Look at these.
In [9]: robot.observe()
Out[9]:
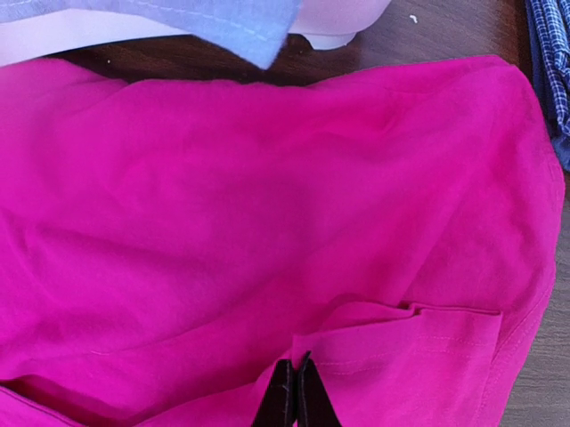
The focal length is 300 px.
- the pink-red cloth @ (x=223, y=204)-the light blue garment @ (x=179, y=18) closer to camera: light blue garment
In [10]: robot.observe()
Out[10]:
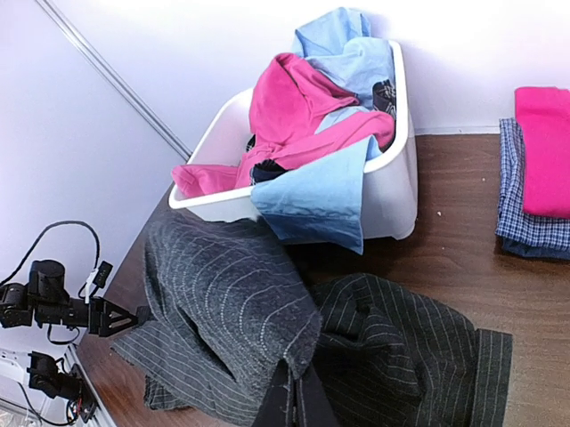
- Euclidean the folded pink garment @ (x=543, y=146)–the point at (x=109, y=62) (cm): 100.3
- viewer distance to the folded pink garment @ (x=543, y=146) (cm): 26.3
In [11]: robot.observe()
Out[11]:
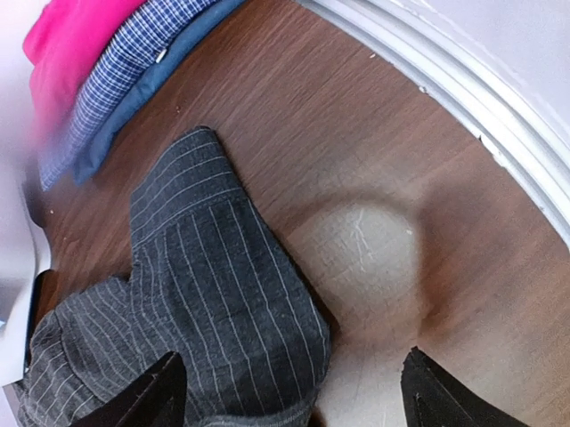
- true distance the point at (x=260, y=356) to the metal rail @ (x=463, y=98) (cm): 16.9
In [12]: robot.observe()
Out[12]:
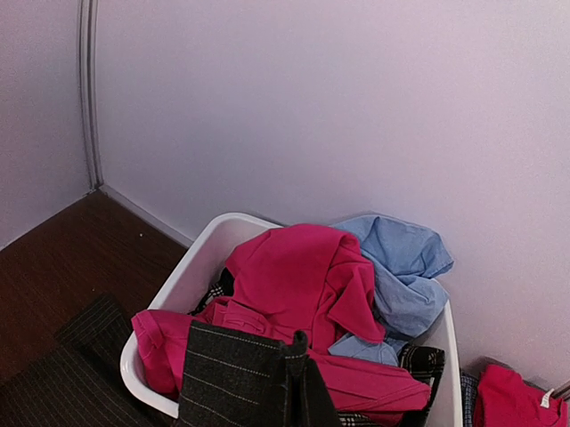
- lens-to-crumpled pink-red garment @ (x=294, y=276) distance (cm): 39.2
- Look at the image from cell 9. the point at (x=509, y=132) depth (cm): 12.5
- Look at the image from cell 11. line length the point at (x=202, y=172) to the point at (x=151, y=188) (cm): 4.6
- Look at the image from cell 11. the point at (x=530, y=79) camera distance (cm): 11.0
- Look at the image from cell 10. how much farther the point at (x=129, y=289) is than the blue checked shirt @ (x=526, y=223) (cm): 40.8
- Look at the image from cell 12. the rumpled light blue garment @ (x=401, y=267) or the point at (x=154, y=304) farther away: rumpled light blue garment @ (x=401, y=267)
